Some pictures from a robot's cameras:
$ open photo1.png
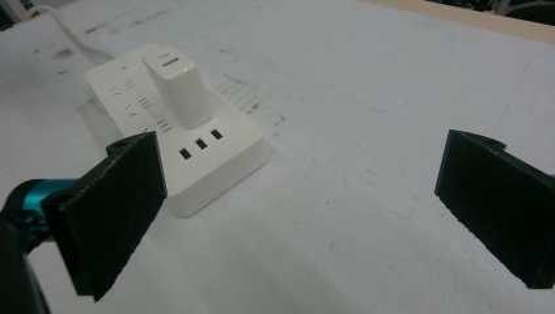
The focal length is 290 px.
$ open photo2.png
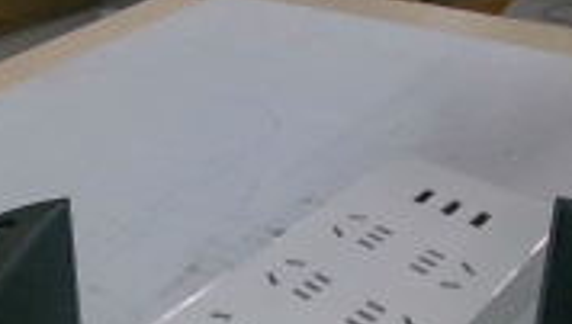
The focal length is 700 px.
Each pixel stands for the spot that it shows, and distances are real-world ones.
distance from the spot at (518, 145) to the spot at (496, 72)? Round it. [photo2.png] Close to 11 cm.
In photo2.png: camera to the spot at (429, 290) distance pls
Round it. Looks like 27 cm.
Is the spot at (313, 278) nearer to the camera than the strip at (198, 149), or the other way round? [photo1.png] The closer one is the spot at (313, 278).
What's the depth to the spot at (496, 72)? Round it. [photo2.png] Estimated at 52 cm.
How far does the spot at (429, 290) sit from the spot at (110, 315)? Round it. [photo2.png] About 13 cm apart.
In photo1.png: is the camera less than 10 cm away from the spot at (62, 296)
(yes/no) no
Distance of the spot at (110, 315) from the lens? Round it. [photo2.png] I'd say 29 cm.
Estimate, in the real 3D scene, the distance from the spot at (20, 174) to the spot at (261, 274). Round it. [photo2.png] The distance is about 19 cm.
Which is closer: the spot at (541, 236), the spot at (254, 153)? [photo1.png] The spot at (541, 236), I think.
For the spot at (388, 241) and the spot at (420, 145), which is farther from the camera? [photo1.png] That's the spot at (420, 145).
